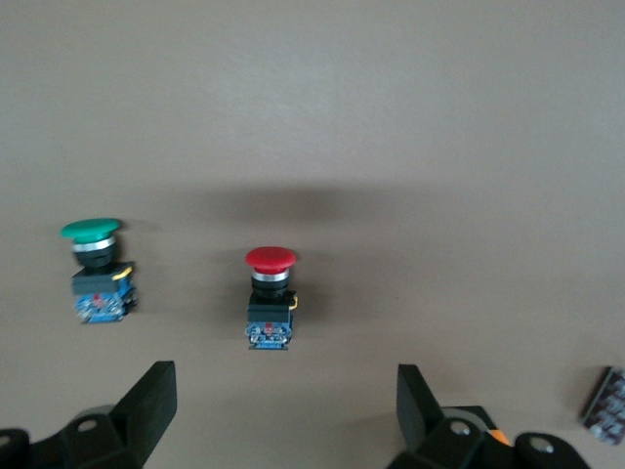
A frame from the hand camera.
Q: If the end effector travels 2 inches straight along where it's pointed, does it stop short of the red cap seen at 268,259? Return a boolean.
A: True
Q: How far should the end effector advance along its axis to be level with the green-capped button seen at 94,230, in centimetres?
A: To be level with the green-capped button seen at 94,230, the gripper must still advance 12.0 centimetres.
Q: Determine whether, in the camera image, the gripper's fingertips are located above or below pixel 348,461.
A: The gripper's fingertips appear above pixel 348,461 in the camera image.
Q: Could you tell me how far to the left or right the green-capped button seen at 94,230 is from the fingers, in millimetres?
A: Seen from the wrist camera, the green-capped button seen at 94,230 is offset from the fingertips by 150 millimetres to the left.
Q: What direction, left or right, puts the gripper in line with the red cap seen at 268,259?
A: Measured against the claw, the red cap seen at 268,259 lies left.
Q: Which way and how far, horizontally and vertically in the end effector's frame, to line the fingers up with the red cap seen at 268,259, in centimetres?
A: The alignment correction needed for the red cap seen at 268,259 in the gripper's own frame is 2.4 centimetres to the left and 2.7 centimetres up.
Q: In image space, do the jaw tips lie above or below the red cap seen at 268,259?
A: The jaw tips appear below the red cap seen at 268,259 in the frame.
